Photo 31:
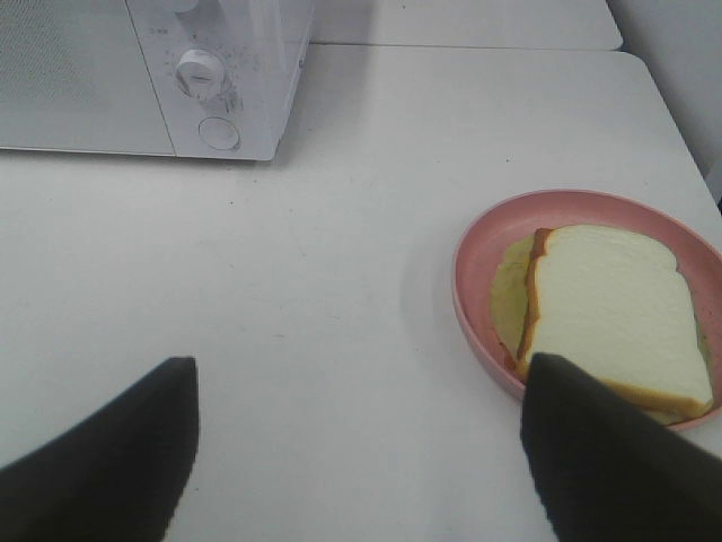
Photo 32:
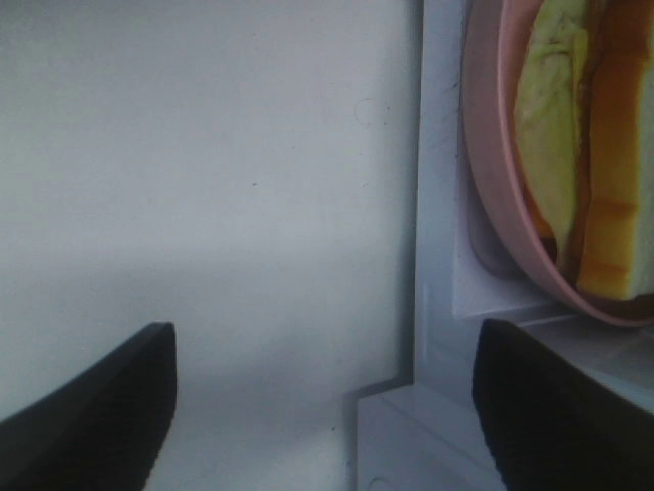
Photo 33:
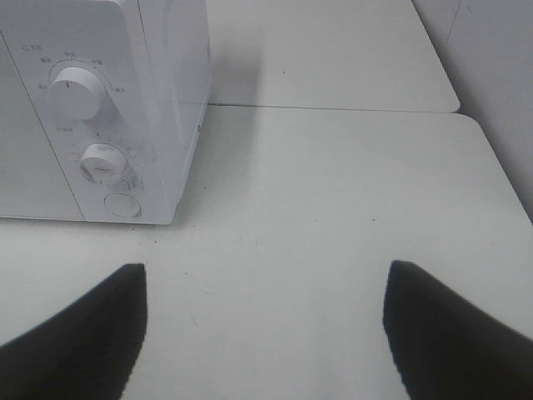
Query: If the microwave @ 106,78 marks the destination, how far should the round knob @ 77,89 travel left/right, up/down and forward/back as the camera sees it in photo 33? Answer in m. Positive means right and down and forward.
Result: (0.017, -0.011, 0.011)
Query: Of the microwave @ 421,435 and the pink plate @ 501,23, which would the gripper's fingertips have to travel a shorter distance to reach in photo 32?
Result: microwave
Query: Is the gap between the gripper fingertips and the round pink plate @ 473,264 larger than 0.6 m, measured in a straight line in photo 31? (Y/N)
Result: N.
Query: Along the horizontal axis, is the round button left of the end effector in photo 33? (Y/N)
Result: Y.
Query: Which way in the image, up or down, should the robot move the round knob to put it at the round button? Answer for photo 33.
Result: down
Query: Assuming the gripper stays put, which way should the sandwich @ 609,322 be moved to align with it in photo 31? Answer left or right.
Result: left
